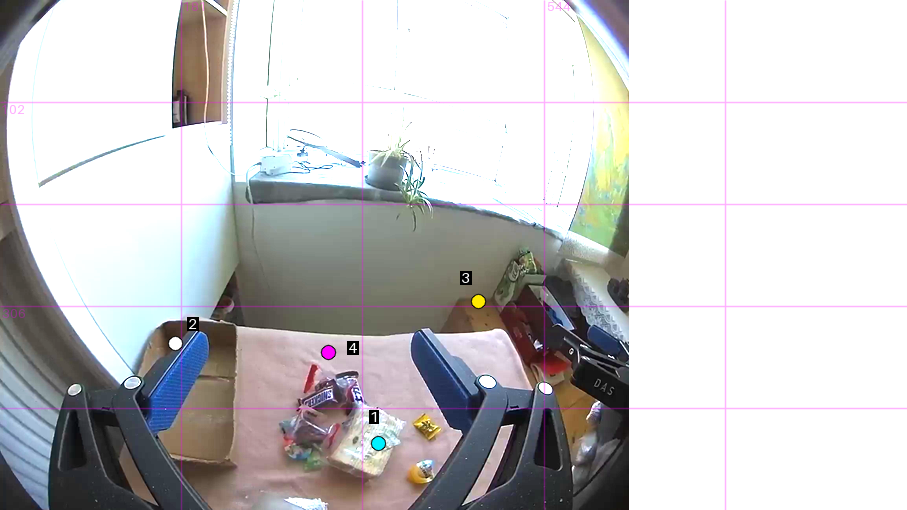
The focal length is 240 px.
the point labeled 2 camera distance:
43.1 centimetres
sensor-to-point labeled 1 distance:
26.8 centimetres
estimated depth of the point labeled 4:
45.2 centimetres
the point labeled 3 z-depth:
95.1 centimetres
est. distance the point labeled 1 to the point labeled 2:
42.3 centimetres
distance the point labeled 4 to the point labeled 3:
92.3 centimetres
